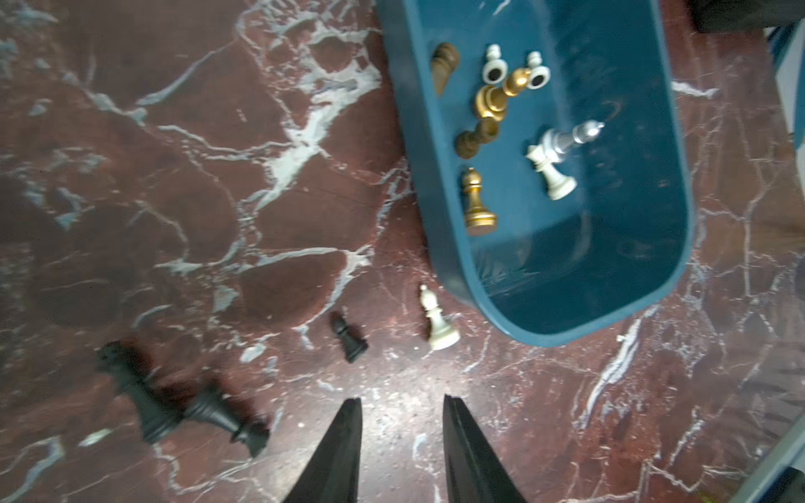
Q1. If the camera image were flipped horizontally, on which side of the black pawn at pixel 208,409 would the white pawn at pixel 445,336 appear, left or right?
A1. Left

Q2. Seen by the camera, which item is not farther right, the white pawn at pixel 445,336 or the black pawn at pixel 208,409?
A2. The black pawn

